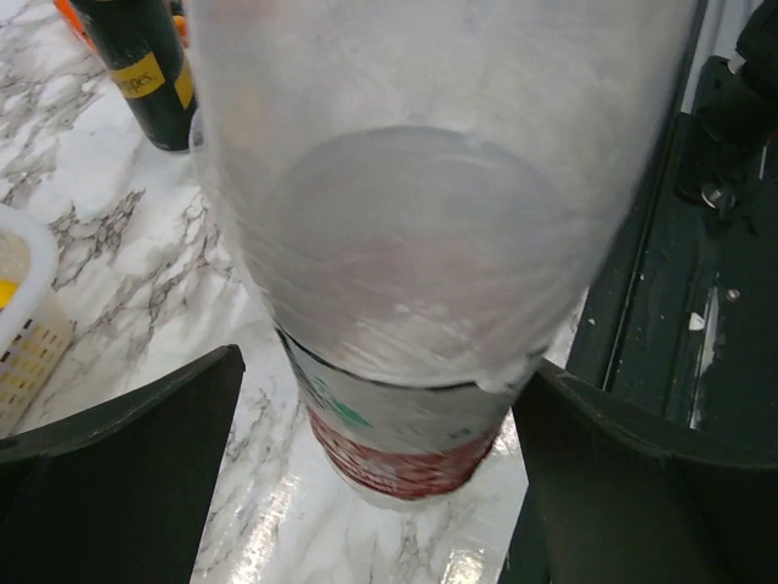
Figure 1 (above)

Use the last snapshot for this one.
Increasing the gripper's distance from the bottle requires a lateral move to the right.
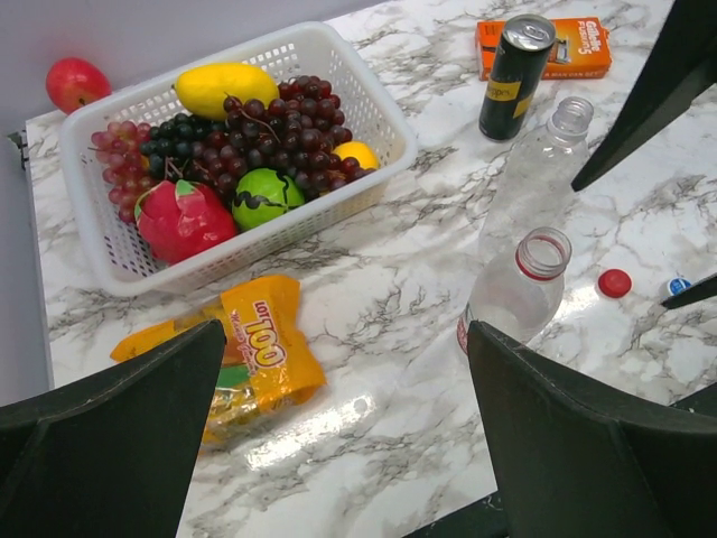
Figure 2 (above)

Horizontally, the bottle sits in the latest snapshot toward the right.
